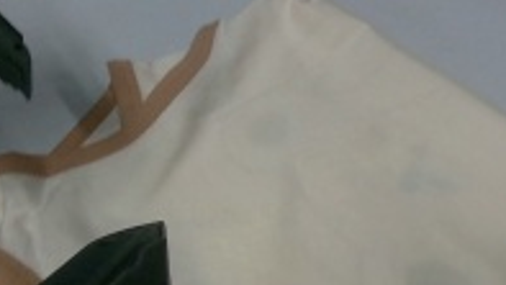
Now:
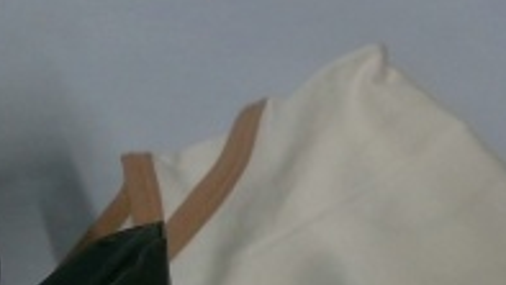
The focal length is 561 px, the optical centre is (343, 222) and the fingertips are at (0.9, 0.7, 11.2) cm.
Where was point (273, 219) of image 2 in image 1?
[230, 92]
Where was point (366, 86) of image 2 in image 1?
[295, 5]
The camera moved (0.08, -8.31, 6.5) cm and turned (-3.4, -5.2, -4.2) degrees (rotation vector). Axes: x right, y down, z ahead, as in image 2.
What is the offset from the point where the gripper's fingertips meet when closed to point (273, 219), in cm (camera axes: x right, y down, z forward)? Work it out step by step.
In image 1: (230, 92)
Lens distortion: small
Corrected for the turn = (230, 92) rotated by (3.4, 5.2, 4.2) degrees = (292, 52)
Shift in y = 52 - 219 = -167 px
Pixels from centre = 52 - 222 = -170 px
Depth = (focal length × move down - pixels from centre × move ahead) / shift = (561 × (-8.31) - (-170) × 6.5) / (-167) = (-4661.91 - (-1105)) / (-167) = -3556.91 / (-167) = 21.3 cm
Right of the camera = (x - centre x) × depth / focal length = (273 - 343) × 21.3 / 561 = -2.7 cm
Down from the camera = (y - centre y) × depth / focal length = (219 - 222) × 21.3 / 561 = -0.1 cm
Offset = (right, down, depth) - fingertips = (-2.7, -0.1, 21.3) - (0.9, 0.7, 11.2) = (-3.6, -0.8, 10.1) cm
Between the fingers? no
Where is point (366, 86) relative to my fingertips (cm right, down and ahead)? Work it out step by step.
In image 1: (295, 5)
Lens distortion: small
Corrected for the turn = (295, 5) rotated by (3.4, 5.2, 4.2) degrees = (363, -35)
Shift in y = -35 - 86 = -121 px
Pixels from centre = -35 - 222 = -257 px
Depth = (focal length × move down - pixels from centre × move ahead) / shift = (561 × (-8.31) - (-257) × 6.5) / (-121) = (-4661.91 - (-1670.5)) / (-121) = -2991.41 / (-121) = 24.7 cm
Right of the camera = (x - centre x) × depth / focal length = (366 - 343) × 24.7 / 561 = 1.0 cm
Down from the camera = (y - centre y) × depth / focal length = (86 - 222) × 24.7 / 561 = -6.0 cm
Offset = (right, down, depth) - fingertips = (1.0, -6.0, 24.7) - (0.9, 0.7, 11.2) = (0.1, -6.7, 13.5) cm
Between the fingers? no
